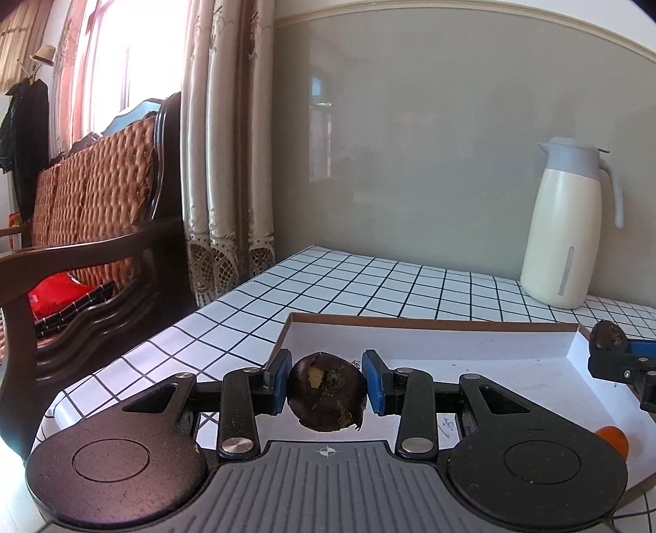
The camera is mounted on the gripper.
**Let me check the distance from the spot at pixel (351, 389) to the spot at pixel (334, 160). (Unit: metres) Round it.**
0.57 m.

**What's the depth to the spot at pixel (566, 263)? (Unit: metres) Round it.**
0.37 m.

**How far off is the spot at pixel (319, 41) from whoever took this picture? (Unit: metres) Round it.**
0.52 m.

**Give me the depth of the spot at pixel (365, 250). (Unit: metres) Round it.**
0.64 m.

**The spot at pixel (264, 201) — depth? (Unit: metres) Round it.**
0.63 m.

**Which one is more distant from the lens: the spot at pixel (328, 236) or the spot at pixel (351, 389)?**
The spot at pixel (328, 236).

